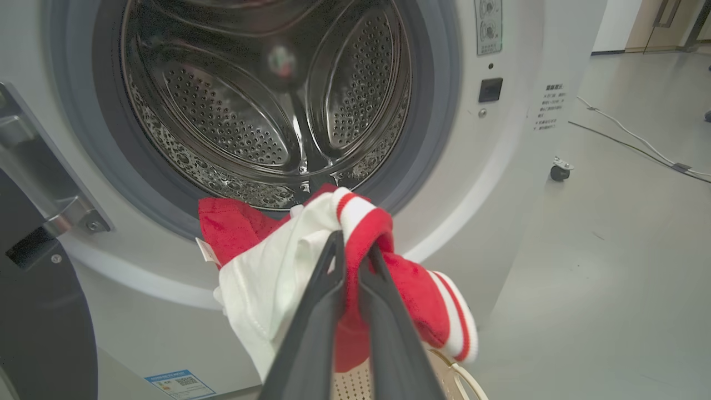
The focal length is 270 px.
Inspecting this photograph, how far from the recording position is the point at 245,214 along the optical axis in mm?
297

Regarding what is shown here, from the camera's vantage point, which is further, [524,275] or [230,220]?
[524,275]

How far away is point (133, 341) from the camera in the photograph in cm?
32.2

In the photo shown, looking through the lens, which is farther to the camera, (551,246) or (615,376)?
(551,246)

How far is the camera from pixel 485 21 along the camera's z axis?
0.705 ft

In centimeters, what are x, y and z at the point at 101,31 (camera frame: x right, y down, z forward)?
(-17.5, -13.0, 17.4)

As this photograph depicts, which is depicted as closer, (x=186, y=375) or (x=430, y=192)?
(x=430, y=192)

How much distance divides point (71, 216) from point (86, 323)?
9.1 cm

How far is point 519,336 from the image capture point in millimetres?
525

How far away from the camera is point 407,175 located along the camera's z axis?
0.289 m

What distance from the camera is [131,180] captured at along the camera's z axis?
229mm

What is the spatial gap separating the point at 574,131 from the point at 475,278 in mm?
1314

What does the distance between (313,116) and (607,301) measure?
0.744m

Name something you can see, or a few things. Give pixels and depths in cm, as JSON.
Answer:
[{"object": "steel drum", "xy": [266, 100], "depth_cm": 51.8}]

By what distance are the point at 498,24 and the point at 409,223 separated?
0.212 m

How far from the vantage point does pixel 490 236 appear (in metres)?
0.354

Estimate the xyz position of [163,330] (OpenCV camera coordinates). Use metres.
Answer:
(-0.230, 0.134, 0.321)

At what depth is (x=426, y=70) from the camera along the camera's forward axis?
0.778 feet
